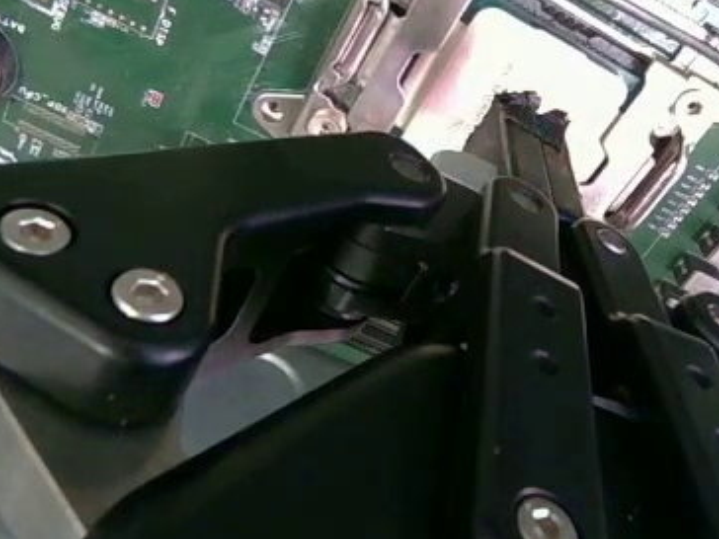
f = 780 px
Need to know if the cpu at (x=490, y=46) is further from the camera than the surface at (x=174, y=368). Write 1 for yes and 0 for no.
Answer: 1
